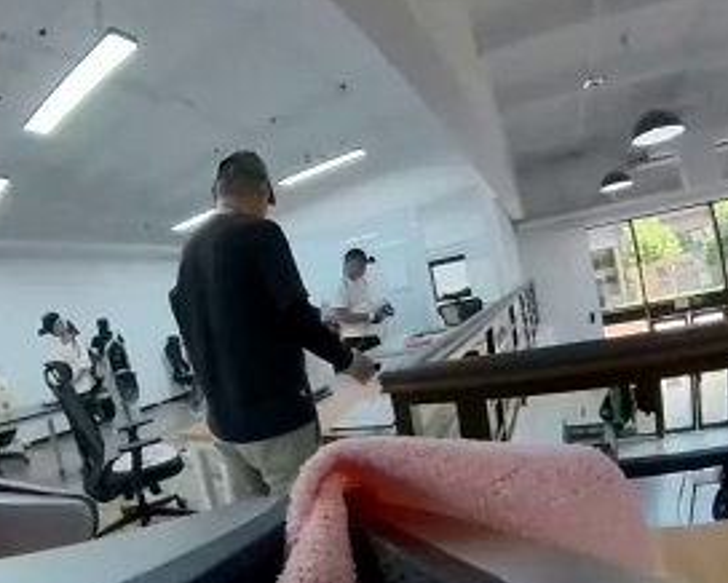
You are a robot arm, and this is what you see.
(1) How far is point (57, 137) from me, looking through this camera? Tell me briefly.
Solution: It's roughly 4.01 m from the lens.
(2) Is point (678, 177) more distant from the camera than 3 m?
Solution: yep
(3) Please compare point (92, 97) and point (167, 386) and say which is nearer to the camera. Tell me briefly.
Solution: It looks like point (92, 97) is nearer.
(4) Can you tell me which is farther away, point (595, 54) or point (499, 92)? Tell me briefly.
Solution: Point (499, 92) is more distant.
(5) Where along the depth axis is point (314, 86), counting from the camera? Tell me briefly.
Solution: I'd say 4.79 m.
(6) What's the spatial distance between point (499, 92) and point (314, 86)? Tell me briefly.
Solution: About 2.66 m, straight-line.
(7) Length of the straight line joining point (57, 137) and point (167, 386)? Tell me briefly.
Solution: Estimated: 4.24 m.
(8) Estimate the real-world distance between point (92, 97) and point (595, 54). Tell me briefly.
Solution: That's roughly 6.11 m.
